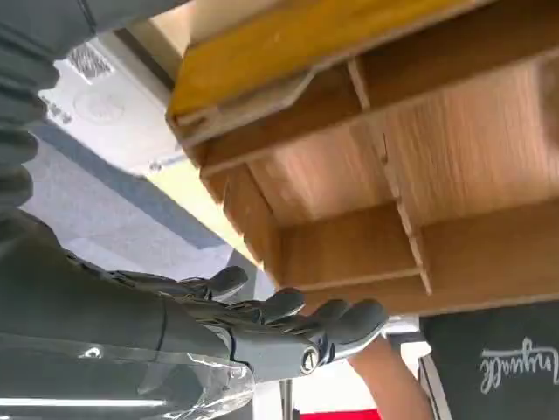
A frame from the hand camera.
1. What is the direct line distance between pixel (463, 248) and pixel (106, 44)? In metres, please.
roughly 0.241 metres
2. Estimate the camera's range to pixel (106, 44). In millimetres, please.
209 millimetres from the camera.
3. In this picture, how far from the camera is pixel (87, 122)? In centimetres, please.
About 25.1 centimetres from the camera.
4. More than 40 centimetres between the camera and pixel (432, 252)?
Nope
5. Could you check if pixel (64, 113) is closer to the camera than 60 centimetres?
Yep
